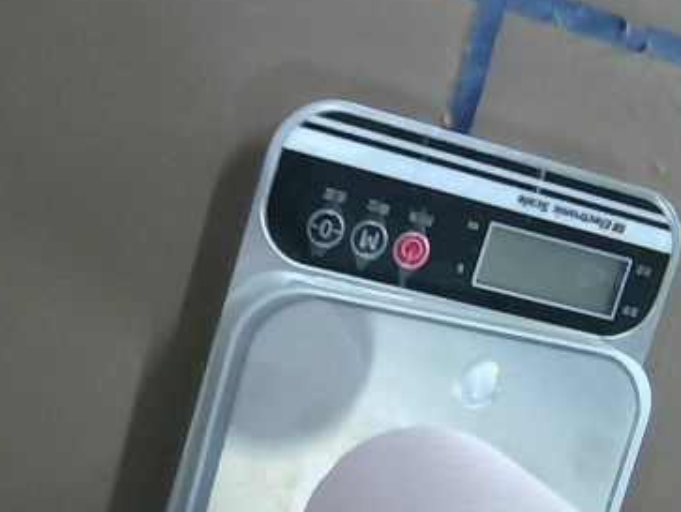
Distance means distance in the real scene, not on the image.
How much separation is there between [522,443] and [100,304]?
141 millimetres

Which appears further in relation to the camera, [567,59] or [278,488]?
[567,59]

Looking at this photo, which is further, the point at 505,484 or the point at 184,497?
the point at 184,497

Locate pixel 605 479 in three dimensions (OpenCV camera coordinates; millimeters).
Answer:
(87, 74, 298)

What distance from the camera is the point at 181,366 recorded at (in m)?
0.279

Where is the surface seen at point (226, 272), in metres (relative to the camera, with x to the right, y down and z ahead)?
(-0.037, 0.005, 0.279)

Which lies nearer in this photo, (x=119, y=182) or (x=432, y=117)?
(x=119, y=182)

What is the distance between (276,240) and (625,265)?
0.121 m

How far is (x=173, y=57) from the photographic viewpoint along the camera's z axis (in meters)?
0.261

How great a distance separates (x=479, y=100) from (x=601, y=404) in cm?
10.7

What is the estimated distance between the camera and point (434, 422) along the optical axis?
274 mm

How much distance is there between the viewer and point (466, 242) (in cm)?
28.3

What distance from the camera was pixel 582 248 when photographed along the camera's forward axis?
29.7cm

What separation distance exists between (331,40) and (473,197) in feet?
0.220

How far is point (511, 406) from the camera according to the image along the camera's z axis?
0.281 meters

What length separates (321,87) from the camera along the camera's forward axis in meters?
0.278

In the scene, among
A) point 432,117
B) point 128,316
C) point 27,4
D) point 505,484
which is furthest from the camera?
point 432,117

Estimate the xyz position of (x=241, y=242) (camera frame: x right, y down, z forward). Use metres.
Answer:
(-0.030, -0.004, 0.263)

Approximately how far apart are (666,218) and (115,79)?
187 mm

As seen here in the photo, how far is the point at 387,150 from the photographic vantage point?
26.9cm

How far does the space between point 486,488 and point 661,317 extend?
0.562ft

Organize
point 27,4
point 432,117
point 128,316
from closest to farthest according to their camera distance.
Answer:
point 27,4 → point 128,316 → point 432,117

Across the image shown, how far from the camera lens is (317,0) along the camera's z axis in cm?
27.3
